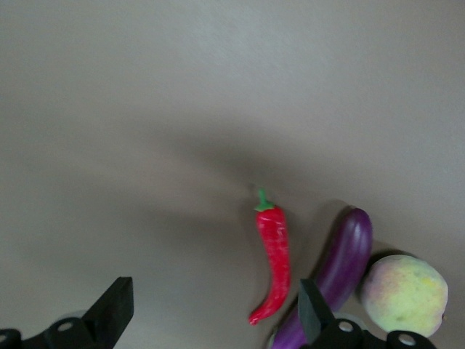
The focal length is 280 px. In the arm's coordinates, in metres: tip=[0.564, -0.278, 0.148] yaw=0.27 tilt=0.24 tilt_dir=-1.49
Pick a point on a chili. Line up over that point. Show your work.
Chili: at (273, 265)
Spot straight below the gripper: (231, 192)
Offset right in the image ≈ 0.046 m
Offset up in the image ≈ -0.077 m
Image right, in the arm's axes = (cos(yaw), sin(yaw)) = (cos(0.27), sin(0.27)) = (0.964, 0.267)
Image up, in the arm's axes = (-sin(yaw), cos(yaw)) = (-0.267, 0.964)
Move = offset right × image right + offset up × image up = 0.046 × (0.964, 0.267) + (-0.077) × (-0.267, 0.964) = (0.065, -0.062) m
Target = tip + move = (0.564, -0.278) + (0.065, -0.062) = (0.629, -0.340) m
Length of the move = √(0.065² + (-0.062)²) = 0.090 m
Lined up already (within 0.02 m)? 0.090 ≥ 0.02, so no
